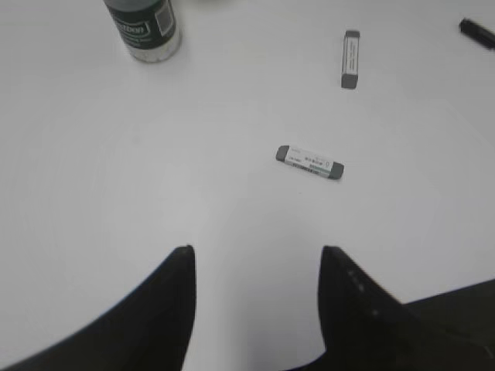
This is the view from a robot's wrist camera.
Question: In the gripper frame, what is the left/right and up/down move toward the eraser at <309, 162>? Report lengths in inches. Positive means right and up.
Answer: (2.2, -1.8)

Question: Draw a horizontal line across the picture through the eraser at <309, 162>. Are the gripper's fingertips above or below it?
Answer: below

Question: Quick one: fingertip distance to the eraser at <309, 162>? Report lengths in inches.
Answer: 10.0

